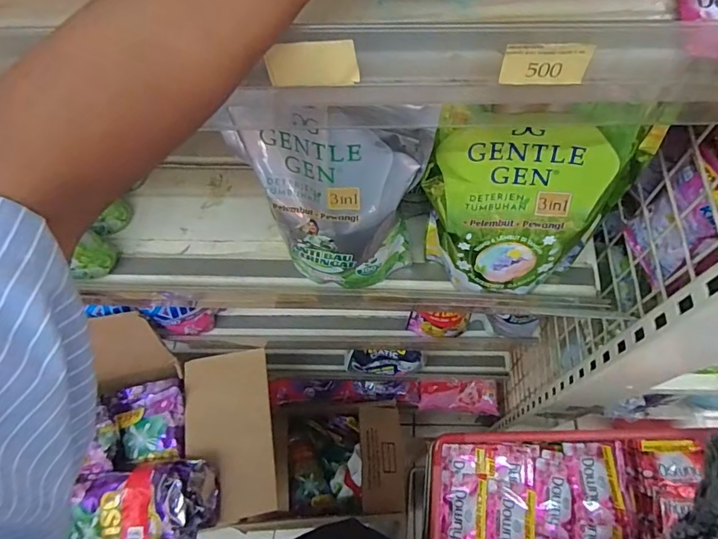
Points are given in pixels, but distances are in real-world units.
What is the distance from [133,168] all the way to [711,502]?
2.191ft

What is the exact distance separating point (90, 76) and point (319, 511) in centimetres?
111.9

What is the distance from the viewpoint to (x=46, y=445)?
0.657 feet

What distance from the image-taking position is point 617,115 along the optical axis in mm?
330

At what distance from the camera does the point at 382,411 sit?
3.747ft

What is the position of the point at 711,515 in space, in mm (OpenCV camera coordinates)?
(405, 282, 505)

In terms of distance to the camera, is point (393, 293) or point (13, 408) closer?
point (13, 408)

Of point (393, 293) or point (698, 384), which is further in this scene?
point (698, 384)

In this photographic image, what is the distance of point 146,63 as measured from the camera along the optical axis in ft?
0.70

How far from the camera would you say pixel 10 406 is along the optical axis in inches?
7.35

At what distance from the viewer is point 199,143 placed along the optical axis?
25.71 inches

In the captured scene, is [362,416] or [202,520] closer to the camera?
[202,520]

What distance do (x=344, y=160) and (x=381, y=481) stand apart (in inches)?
35.76

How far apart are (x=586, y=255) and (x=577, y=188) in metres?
0.18

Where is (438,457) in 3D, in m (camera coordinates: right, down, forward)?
(0.122, 0.286, 0.700)

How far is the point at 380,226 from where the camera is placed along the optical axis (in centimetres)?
44.9

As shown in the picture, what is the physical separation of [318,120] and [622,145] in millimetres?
239

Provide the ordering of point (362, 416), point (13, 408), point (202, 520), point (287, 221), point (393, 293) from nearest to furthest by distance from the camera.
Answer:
point (13, 408) < point (287, 221) < point (393, 293) < point (202, 520) < point (362, 416)

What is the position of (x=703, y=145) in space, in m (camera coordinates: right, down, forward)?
(0.322, -0.115, 0.410)

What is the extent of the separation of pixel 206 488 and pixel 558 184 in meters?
0.68

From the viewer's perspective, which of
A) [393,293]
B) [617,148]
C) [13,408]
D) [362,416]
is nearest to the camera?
[13,408]

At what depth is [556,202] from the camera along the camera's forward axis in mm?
398

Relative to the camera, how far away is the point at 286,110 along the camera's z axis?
1.250 ft
